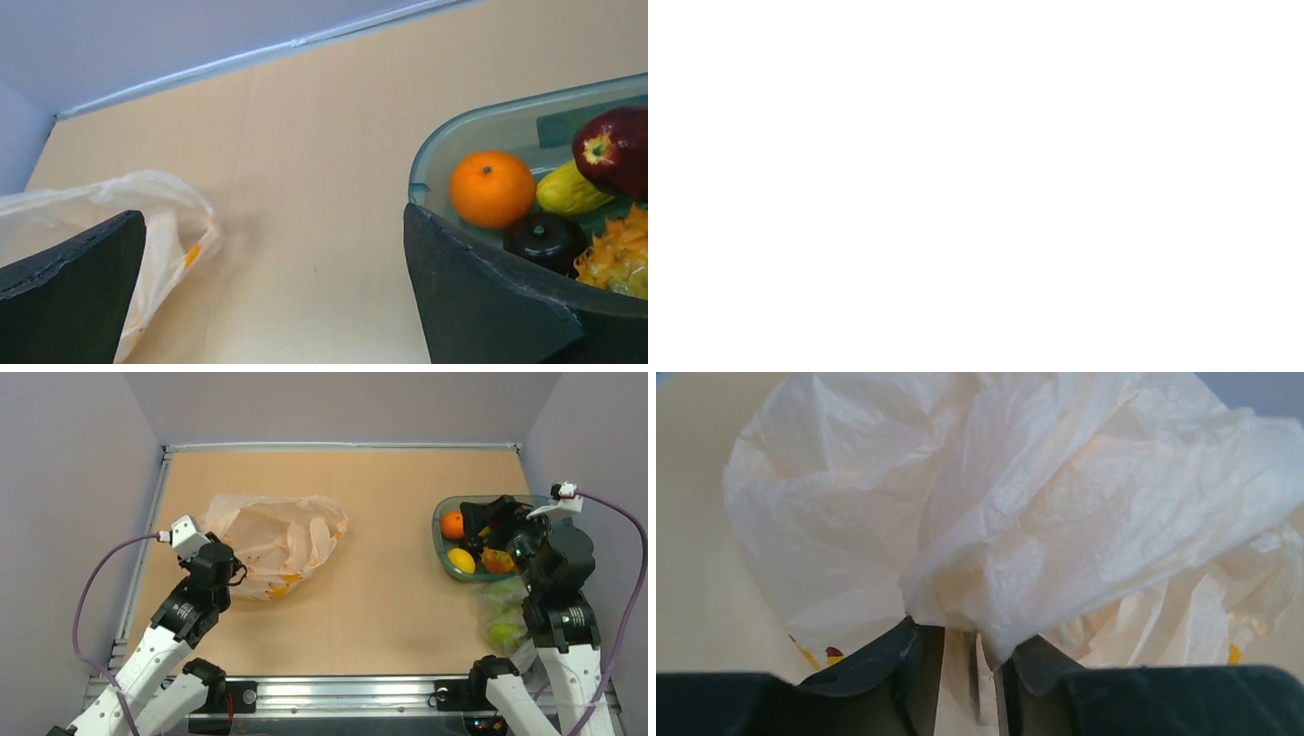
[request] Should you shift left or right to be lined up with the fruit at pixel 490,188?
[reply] right
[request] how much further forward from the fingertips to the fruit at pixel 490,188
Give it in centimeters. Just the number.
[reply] 14.7
